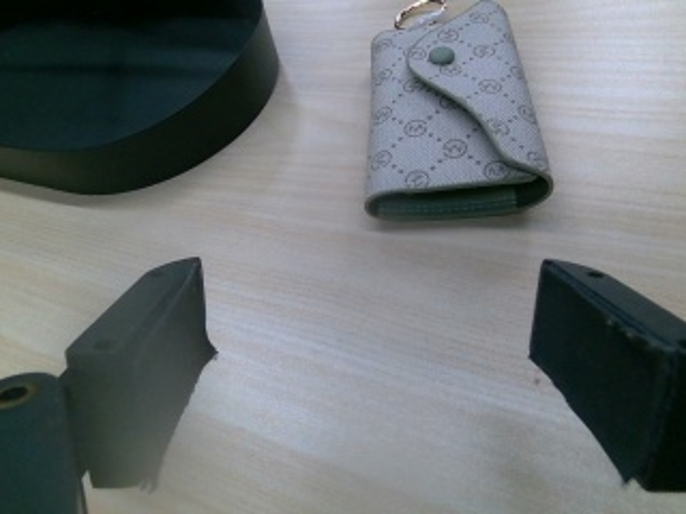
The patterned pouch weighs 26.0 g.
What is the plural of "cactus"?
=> Cacti or cactuses
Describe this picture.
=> A small grey patterned pouch with a snap button and a metal ring lies on a pale wood-grain surface near a black tray, with dark gripper jaws in the foreground.
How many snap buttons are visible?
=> There is one snap button visible.
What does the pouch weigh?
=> The pouch weighs 26.0 g.
Is it the case that the patterned key pouch near (x=459, y=114) is closer to the camera than the spot at pixel (x=101, y=191)? Yes or no?
=> Yes.
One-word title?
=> Pouch
